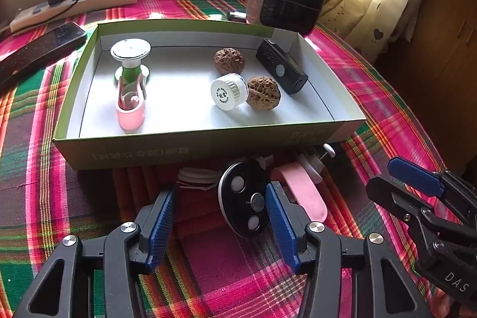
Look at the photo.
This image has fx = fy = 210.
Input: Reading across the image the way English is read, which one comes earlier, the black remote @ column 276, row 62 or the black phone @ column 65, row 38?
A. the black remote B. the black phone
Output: B
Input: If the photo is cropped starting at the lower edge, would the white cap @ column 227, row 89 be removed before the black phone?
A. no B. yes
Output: B
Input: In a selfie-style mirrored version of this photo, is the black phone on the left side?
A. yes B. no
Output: B
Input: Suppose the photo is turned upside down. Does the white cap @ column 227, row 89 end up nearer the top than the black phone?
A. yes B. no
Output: A
